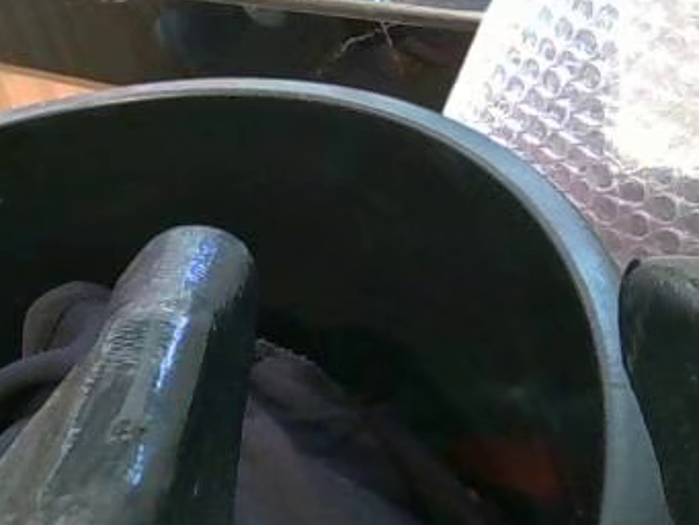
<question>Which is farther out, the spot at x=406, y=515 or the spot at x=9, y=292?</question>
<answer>the spot at x=9, y=292</answer>
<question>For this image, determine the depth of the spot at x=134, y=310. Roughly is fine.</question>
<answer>~0.08 meters</answer>
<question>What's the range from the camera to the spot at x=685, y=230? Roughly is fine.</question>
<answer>~0.22 meters</answer>
